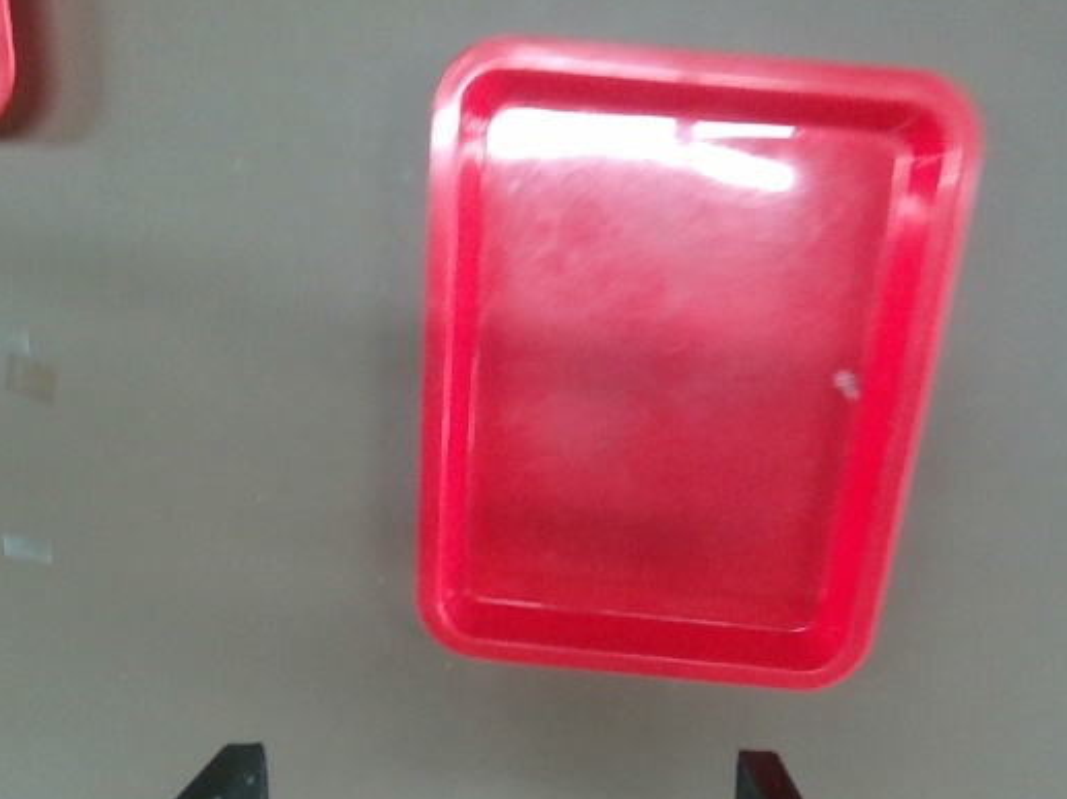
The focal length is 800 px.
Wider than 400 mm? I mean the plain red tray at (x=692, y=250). No.
